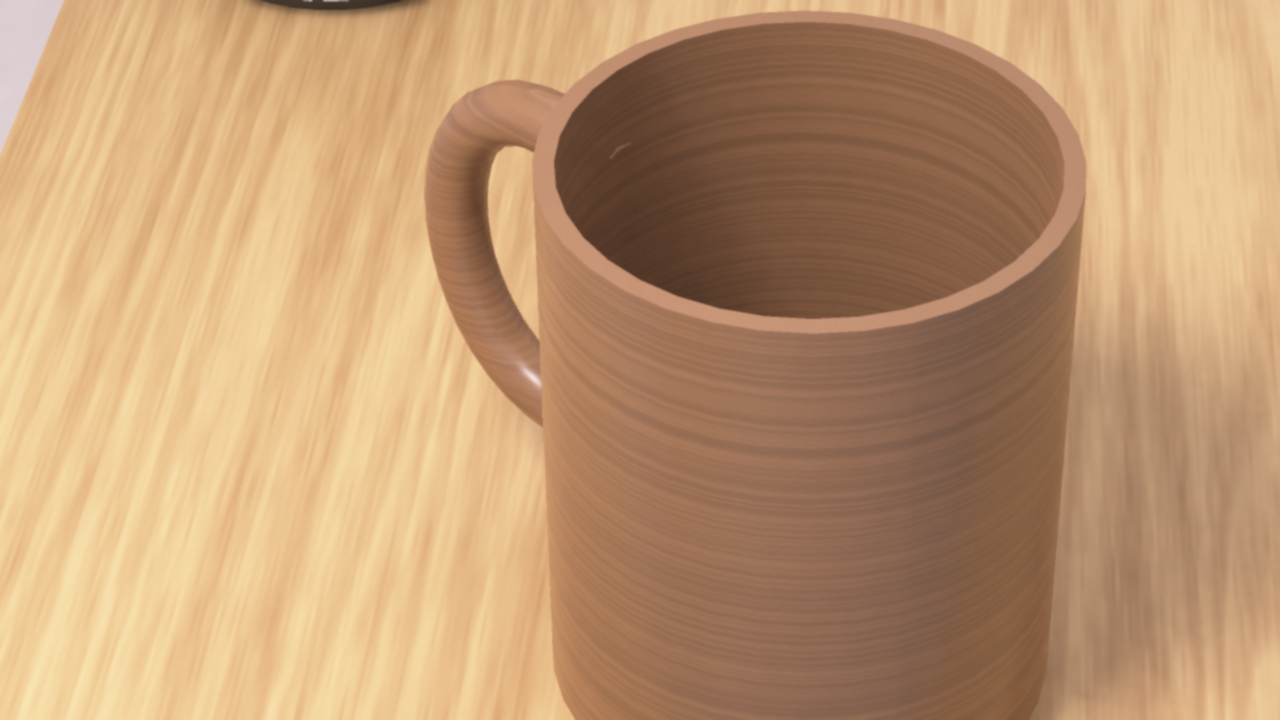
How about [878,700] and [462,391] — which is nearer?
[878,700]

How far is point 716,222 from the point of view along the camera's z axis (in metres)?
0.521

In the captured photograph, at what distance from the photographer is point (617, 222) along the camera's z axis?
0.508 meters

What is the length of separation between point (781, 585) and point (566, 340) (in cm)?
4.5

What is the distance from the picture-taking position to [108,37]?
665 millimetres

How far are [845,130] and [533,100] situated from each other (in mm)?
47

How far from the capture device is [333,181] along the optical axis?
62.7 cm

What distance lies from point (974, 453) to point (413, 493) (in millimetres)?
125

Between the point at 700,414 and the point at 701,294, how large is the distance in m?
0.074

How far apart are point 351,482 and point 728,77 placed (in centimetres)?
10.3

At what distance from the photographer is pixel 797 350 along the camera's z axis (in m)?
0.446

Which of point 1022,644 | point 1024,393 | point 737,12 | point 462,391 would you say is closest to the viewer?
point 1024,393

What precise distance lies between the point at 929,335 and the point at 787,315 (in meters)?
0.088

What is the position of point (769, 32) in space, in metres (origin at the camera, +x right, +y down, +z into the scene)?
(0.019, -0.048, 0.502)

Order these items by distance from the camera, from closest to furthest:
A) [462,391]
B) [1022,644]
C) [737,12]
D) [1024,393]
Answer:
[1024,393], [1022,644], [462,391], [737,12]

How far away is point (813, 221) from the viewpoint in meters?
0.523

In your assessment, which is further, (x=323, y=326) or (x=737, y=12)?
(x=737, y=12)

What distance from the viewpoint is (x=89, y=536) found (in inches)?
21.73

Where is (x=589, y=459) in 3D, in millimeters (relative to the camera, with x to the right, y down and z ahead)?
(-7, 14, 478)

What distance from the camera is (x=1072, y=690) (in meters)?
0.521

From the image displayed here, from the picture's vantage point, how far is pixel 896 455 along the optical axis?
45.9 centimetres

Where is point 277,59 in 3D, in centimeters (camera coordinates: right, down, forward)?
(-6.9, -5.7, 65.8)

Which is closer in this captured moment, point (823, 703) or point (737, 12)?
point (823, 703)
